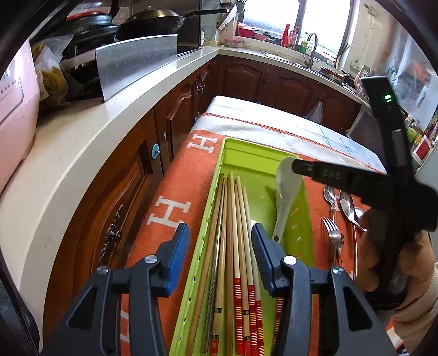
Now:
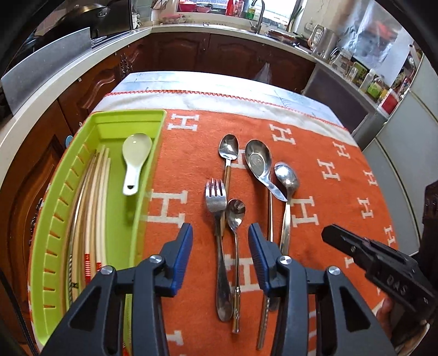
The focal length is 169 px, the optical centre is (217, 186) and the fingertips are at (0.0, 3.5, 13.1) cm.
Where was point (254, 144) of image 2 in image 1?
[343, 192]
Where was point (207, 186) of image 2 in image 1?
[326, 223]
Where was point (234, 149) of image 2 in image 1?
[332, 195]
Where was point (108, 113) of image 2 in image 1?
[237, 141]
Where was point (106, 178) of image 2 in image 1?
[247, 207]
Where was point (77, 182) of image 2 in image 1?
[213, 205]
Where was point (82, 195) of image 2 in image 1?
[222, 220]
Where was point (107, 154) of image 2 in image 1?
[240, 182]
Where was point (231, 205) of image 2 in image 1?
[339, 237]
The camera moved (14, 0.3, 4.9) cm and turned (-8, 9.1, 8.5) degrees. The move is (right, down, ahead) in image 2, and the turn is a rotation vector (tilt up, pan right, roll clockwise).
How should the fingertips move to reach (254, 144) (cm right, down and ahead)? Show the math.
Match in image 1: (343, 192)
Lens distortion: too large to triangulate
Estimated depth ≈ 23.6 cm
Right of the camera ≈ 5.3 cm
Down from the camera ≈ -6.0 cm
Offset = (right, down, depth) - fingertips = (5.3, -6.0, 23.6) - (0.0, 3.5, 13.1) = (5.3, -9.5, 10.5) cm
Between the fingers? no
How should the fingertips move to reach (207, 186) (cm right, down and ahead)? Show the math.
Match in image 1: (326, 223)
Lens distortion: too large to triangulate
Estimated depth ≈ 18.5 cm
Right of the camera = (x - centre x) × depth / focal length = (207 - 217) × 18.5 / 169 = -1.1 cm
Down from the camera = (y - centre y) × depth / focal length = (186 - 186) × 18.5 / 169 = 0.0 cm
Offset = (right, down, depth) - fingertips = (-1.1, 0.0, 18.5) - (0.0, 3.5, 13.1) = (-1.1, -3.5, 5.4) cm
Between the fingers? no
